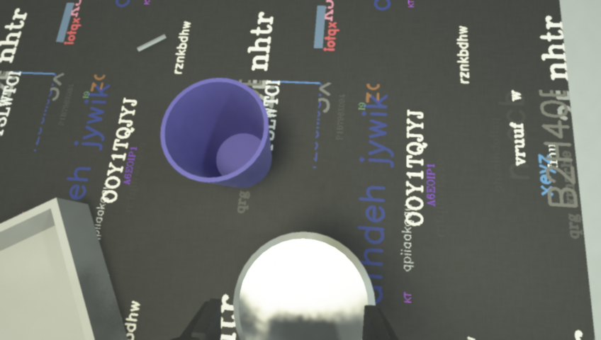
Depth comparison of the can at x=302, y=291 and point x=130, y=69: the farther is point x=130, y=69.
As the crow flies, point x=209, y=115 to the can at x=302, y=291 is 16.3 centimetres.
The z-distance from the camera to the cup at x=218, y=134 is 30.0 centimetres.
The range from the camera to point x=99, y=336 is 25.5 centimetres.
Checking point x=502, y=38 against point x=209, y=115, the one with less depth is point x=209, y=115.
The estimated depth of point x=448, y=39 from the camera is 32.2 centimetres.
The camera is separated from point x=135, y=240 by 30.3 centimetres.
